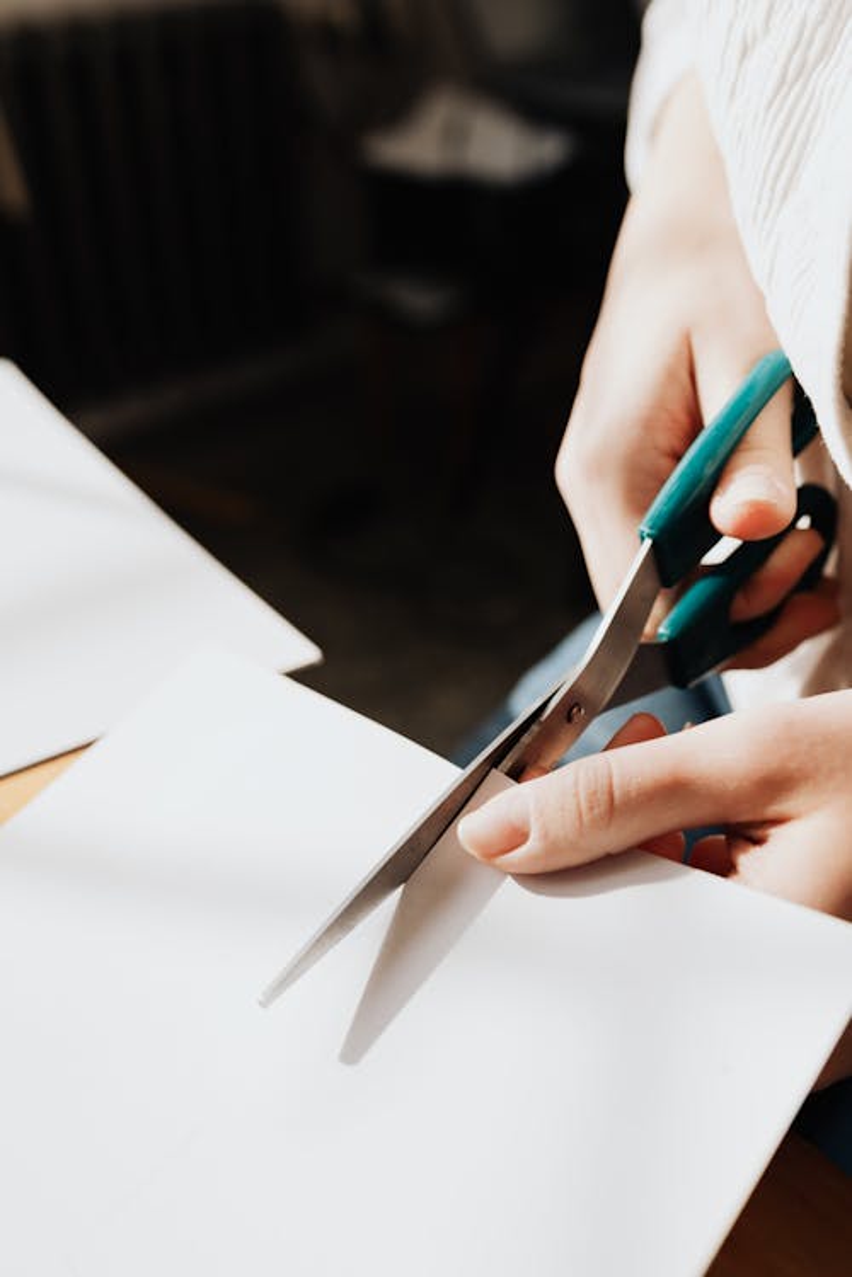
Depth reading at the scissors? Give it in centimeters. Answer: Depth: 41.3 centimetres.
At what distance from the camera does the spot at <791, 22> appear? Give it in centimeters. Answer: Depth: 38.9 centimetres.
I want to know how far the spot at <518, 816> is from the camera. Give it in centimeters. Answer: I'd say 36.1 centimetres.
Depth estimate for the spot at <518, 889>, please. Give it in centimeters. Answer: Its depth is about 36.6 centimetres.
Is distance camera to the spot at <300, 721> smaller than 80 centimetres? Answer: yep
